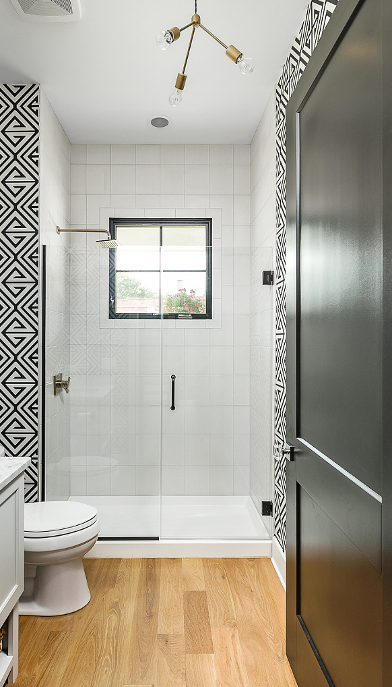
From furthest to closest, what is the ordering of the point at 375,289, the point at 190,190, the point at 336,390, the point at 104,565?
1. the point at 190,190
2. the point at 104,565
3. the point at 336,390
4. the point at 375,289

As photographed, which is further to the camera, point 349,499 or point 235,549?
point 235,549

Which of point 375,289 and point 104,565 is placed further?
point 104,565

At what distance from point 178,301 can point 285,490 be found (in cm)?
126

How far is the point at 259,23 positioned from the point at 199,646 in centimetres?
265

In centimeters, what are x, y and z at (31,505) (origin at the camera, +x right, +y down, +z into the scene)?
(-82, 80, 254)

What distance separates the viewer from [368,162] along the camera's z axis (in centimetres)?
109

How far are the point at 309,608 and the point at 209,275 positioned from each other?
6.78ft

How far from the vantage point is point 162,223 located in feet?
12.3

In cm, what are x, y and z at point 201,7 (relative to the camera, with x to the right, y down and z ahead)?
(2, -142, 211)

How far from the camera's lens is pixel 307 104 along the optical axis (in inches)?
61.6

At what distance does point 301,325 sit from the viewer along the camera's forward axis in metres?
1.66

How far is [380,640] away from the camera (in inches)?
40.5

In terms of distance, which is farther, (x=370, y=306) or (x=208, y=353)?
(x=208, y=353)

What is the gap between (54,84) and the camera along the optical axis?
2.83 metres

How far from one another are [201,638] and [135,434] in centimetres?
122

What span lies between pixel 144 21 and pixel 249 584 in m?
2.71

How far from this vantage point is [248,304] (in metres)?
3.43

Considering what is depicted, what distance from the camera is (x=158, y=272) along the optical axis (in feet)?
10.0

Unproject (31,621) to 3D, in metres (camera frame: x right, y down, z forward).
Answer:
(-0.71, 1.20, 2.23)

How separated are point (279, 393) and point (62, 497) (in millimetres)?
1418

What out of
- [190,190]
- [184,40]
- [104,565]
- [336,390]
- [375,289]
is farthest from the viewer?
[190,190]

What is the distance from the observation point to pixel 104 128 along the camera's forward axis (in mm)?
3435
